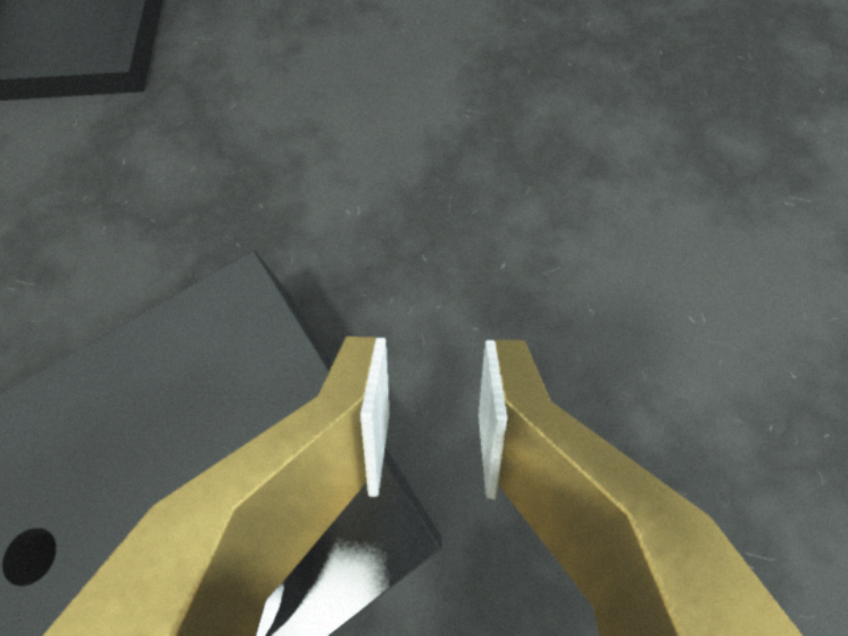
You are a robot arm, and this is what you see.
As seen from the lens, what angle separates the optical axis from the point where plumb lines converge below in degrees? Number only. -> 21
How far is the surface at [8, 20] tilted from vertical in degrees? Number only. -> 90
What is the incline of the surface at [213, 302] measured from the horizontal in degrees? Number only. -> 0
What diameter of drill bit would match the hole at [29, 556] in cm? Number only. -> 1.5
